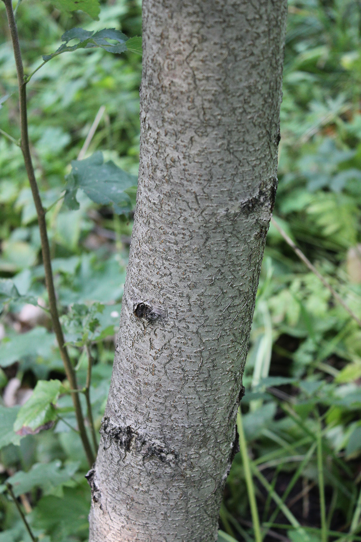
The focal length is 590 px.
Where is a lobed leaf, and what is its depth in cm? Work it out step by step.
Location: (93, 41)
Opposite edges: (43, 56), (137, 42)
Size in the image = sqrt((137 - 43)**2 + (56 - 42)**2) = 95 px
Actual size ~ 7.5 cm
Depth = focal length * actual size / size in the image = 590 * 7.5 / 95 = 46.6 cm
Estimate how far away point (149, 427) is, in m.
0.452
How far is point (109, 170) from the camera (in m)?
0.594
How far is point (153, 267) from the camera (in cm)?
41.4
